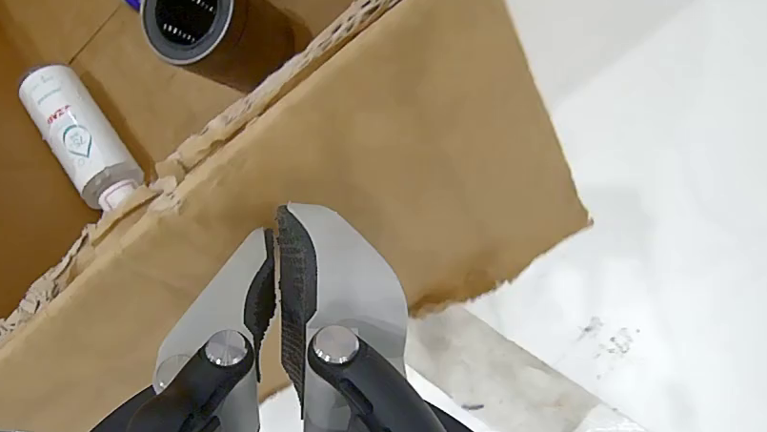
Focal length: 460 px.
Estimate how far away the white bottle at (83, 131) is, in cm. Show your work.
True size ~ 3.6 cm
Edges: (52, 153), (105, 117)
Size in the image = sqrt((105 - 52)**2 + (153 - 117)**2) = 64 px
Distance from the camera = focal length * true size / size in the image = 460 * 3.6 / 64 = 25.9 cm
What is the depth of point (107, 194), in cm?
26.2
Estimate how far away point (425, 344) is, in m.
0.253
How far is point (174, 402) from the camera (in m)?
0.076
